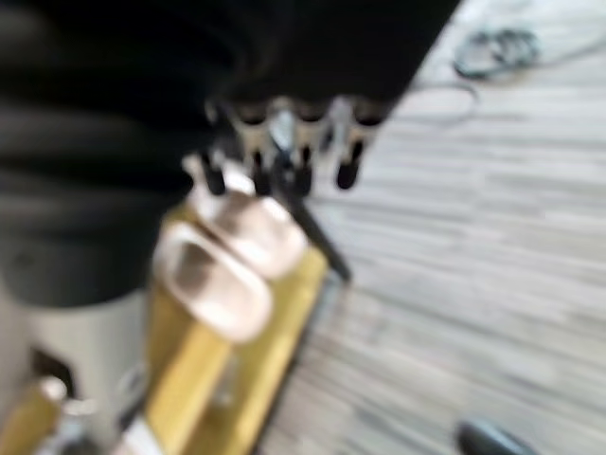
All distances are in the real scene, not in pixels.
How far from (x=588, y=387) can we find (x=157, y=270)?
606 millimetres

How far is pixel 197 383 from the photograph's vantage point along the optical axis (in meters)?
0.372

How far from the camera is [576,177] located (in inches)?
20.32

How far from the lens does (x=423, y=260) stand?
22.26 inches

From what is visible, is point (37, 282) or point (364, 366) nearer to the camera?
point (37, 282)

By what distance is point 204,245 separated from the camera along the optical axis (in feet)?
1.317

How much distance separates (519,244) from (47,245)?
2.073ft

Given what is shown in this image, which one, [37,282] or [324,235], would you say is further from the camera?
[324,235]

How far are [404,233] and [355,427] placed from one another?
36.2cm

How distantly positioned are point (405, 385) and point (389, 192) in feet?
1.250

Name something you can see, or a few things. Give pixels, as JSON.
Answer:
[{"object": "pink slippers", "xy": [227, 264]}]

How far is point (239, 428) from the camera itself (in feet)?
1.557

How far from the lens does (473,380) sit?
460 millimetres

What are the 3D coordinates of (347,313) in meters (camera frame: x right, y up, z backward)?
(0.111, -0.139, -0.582)

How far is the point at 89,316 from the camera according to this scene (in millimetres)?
64

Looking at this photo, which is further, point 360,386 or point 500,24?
point 500,24

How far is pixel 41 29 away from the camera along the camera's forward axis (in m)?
0.034

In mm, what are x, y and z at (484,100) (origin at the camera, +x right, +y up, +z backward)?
(426, 310, -656)
